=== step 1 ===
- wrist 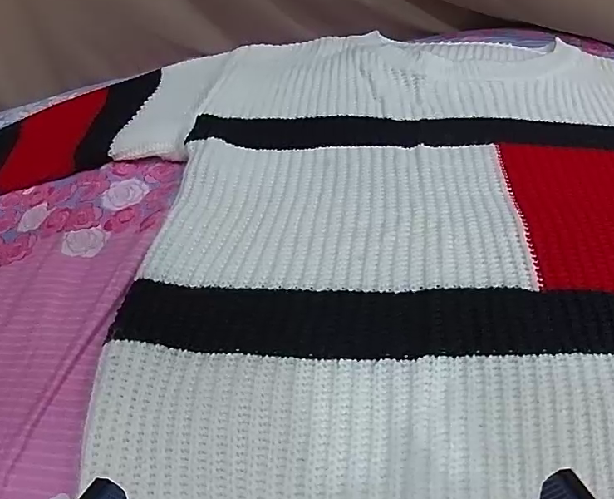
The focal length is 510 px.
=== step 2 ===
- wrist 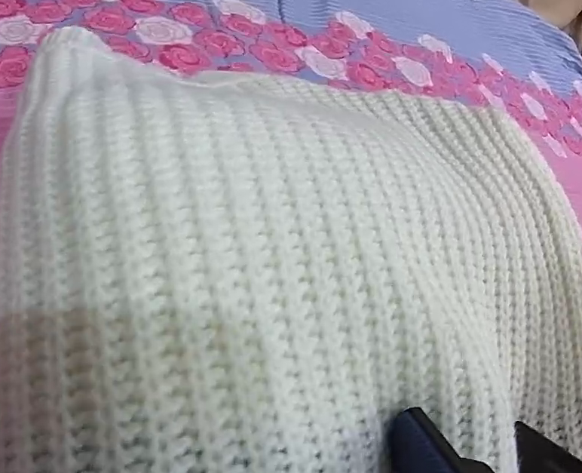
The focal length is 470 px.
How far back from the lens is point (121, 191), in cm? 10.2
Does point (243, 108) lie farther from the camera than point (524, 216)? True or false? false
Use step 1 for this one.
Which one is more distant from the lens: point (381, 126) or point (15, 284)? point (381, 126)
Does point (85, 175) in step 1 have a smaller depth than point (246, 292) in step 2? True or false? false
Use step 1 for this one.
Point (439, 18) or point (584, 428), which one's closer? point (584, 428)
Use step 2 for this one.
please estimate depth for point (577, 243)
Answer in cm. 17.3
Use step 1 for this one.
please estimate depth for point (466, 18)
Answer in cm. 53.7
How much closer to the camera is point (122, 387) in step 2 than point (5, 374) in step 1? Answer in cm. 16.1
